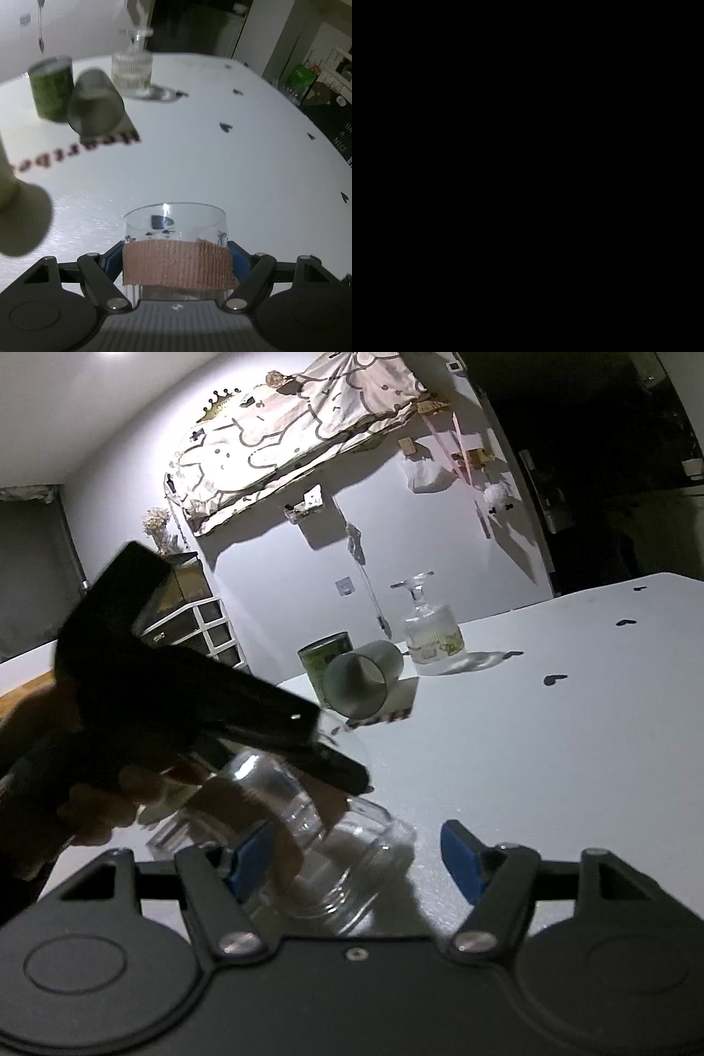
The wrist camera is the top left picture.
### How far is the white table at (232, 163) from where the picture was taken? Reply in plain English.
From the viewpoint of this photo, the white table at (232, 163) is 27.8 cm away.

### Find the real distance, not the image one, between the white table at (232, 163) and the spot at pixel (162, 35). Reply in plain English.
The distance of the white table at (232, 163) from the spot at pixel (162, 35) is about 287.5 cm.

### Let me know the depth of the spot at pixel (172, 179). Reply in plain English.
The spot at pixel (172, 179) sits 23.7 cm from the camera.

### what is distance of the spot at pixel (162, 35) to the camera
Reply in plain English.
The range from the camera to the spot at pixel (162, 35) is 234.4 cm.

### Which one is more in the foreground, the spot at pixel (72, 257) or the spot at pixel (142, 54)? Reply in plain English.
Of the spot at pixel (72, 257) and the spot at pixel (142, 54), the one in front from the camera's view is the spot at pixel (72, 257).

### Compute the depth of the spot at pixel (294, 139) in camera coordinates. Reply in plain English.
The camera is separated from the spot at pixel (294, 139) by 37.1 cm.

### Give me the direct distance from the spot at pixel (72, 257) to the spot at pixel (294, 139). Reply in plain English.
The distance from the spot at pixel (72, 257) to the spot at pixel (294, 139) is 43.5 cm.

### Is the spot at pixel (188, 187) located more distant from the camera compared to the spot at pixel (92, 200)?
yep

